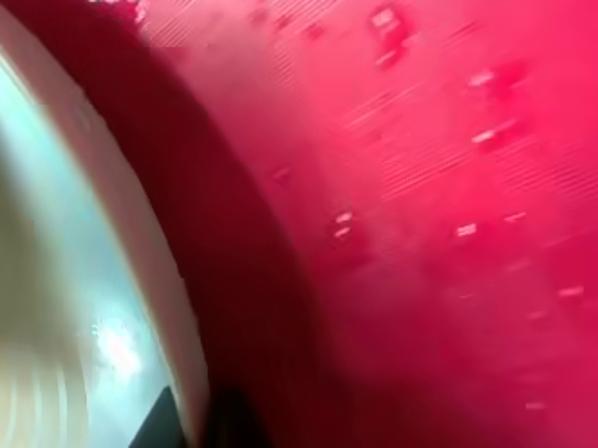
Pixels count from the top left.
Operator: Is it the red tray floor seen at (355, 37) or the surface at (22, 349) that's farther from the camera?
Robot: surface at (22, 349)
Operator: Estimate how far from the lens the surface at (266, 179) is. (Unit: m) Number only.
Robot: 0.084
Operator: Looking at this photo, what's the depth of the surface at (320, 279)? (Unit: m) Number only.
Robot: 0.085
